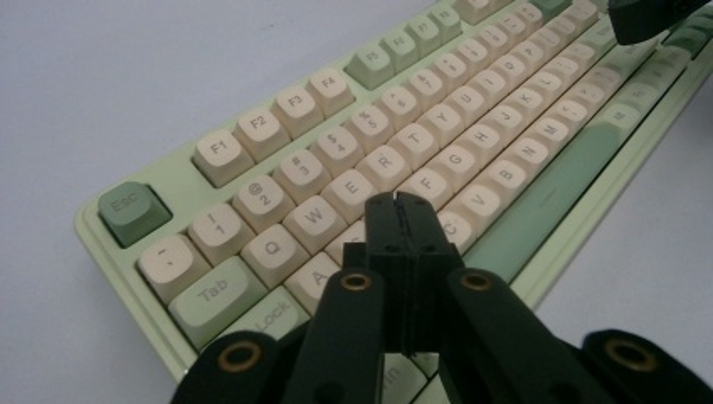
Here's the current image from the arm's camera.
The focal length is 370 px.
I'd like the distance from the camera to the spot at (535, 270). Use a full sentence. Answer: The z-distance from the camera to the spot at (535, 270) is 13.5 cm.
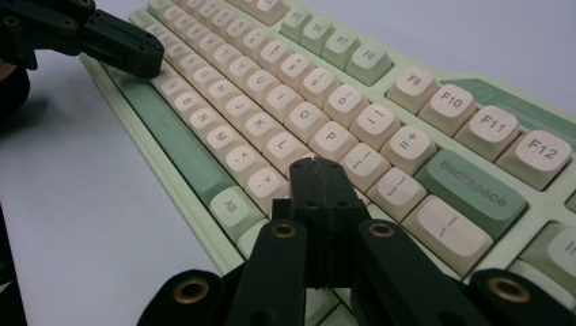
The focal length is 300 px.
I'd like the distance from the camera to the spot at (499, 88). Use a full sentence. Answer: The z-distance from the camera to the spot at (499, 88) is 13.6 cm.
